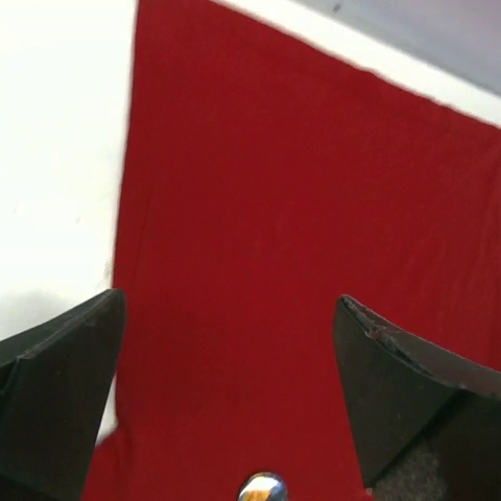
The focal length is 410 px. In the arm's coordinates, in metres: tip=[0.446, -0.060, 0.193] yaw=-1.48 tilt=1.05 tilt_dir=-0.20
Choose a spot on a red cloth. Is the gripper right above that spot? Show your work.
Red cloth: pixel (292, 182)
Where the gripper would land: (131, 296)
Error right in the image ≈ 0.143 m
Error up in the image ≈ 0.105 m
Image right, in the arm's axes = (cos(yaw), sin(yaw)) = (cos(-1.48), sin(-1.48)) = (0.091, -0.996)
Image up, in the arm's axes = (-sin(yaw), cos(yaw)) = (0.996, 0.091)
Move = error right * image right + error up * image up = 0.143 * (0.091, -0.996) + 0.105 * (0.996, 0.091) = (0.118, -0.133) m
New position = tip + move = (0.446, -0.060) + (0.118, -0.133) = (0.564, -0.193) m
Distance to move = sqrt(0.118^2 + (-0.133)^2) = 0.178 m
Lined up (within 0.02 m)? 0.178 >= 0.02, so no
